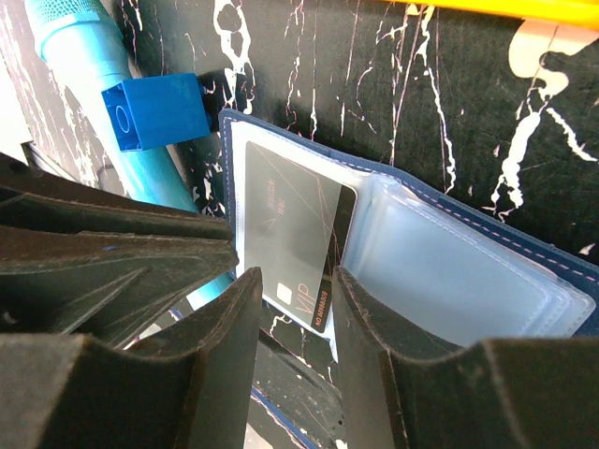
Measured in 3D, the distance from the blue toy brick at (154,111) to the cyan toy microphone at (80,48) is 3.2 inches.
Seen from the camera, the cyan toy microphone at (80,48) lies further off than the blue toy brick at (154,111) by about 1.3 inches.
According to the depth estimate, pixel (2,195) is 4.8 inches from the camera.
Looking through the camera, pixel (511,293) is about 4.0 inches away.
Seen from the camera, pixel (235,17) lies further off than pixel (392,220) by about 1.4 inches.
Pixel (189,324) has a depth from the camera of 3.5 inches.
